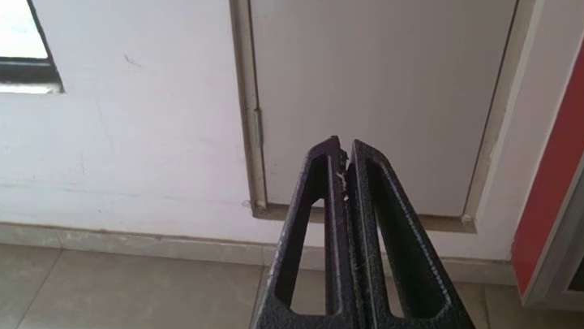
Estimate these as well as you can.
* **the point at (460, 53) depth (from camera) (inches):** 41.1
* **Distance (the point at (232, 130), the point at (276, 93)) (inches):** 5.2
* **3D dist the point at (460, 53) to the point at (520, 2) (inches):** 5.4
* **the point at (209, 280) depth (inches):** 56.2
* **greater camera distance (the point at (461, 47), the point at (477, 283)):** point at (477, 283)
